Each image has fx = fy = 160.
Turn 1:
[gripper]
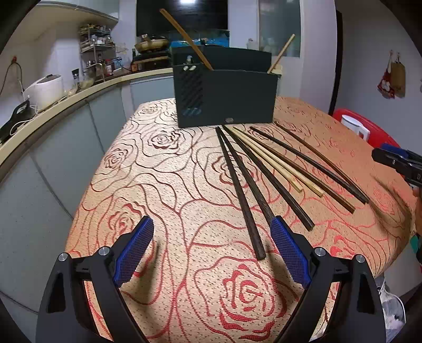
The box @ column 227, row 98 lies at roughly 28.5 cm from the camera.
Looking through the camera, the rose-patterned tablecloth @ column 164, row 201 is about 16.7 cm away.
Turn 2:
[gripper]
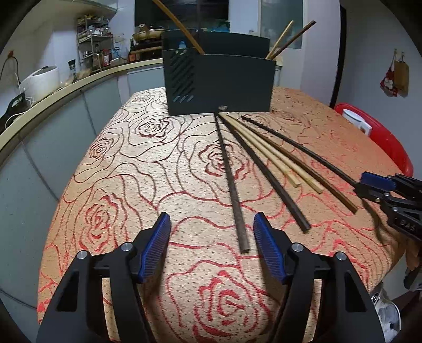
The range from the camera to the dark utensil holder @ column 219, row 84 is 25.8 cm.
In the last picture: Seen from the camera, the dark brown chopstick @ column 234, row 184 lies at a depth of 15.4 cm.
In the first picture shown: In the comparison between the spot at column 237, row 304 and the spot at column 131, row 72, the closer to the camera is the spot at column 237, row 304.
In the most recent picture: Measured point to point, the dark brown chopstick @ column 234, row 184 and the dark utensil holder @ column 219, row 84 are 19.9 cm apart.
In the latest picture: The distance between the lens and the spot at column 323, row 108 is 38.8 cm.
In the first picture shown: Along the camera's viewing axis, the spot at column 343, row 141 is 29.1 cm out.
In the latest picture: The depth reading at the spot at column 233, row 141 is 21.5 cm.
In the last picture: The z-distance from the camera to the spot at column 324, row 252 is 9.9 cm.
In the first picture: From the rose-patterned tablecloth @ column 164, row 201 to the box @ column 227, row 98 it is 22.6 cm.
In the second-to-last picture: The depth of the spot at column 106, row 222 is 14.2 cm.
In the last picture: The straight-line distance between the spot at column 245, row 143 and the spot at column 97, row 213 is 19.2 cm.
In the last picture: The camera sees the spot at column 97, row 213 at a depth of 12.6 cm.
